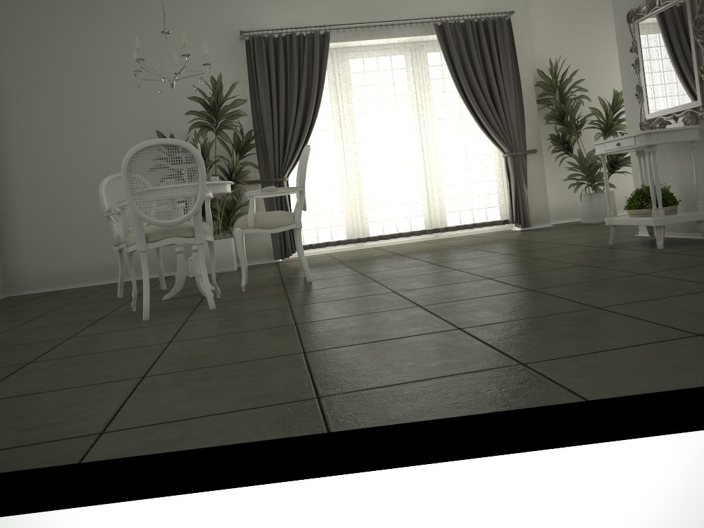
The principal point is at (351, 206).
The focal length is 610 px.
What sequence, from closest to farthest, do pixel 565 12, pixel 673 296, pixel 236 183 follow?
pixel 673 296, pixel 236 183, pixel 565 12

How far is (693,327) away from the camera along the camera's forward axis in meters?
1.99

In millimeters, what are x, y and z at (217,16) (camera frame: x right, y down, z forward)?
(-1560, -2202, 7044)

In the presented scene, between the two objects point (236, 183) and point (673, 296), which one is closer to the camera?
point (673, 296)

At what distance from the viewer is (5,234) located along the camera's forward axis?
21.9 ft

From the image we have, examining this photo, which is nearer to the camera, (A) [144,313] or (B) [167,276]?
(A) [144,313]

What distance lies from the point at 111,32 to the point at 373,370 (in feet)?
20.3

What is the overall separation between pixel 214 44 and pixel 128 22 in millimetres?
979

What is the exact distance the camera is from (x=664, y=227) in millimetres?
4121

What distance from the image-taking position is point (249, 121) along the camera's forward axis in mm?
7073

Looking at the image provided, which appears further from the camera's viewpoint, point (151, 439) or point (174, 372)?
point (174, 372)

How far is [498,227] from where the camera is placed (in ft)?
25.4

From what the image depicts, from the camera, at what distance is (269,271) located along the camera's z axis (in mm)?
5944

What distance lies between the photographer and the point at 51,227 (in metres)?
6.74

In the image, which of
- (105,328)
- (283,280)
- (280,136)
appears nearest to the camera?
(105,328)

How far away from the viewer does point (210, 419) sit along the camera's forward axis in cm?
164

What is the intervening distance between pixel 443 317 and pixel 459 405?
1.14 metres

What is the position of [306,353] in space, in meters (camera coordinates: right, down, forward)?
(-0.17, 0.55, 2.27)

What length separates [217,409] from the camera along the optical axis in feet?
5.63

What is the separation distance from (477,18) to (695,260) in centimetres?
466

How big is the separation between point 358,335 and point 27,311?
3.57m

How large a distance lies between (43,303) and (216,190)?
2.23 metres

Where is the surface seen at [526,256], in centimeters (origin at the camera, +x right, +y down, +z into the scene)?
(132, 38, 457)
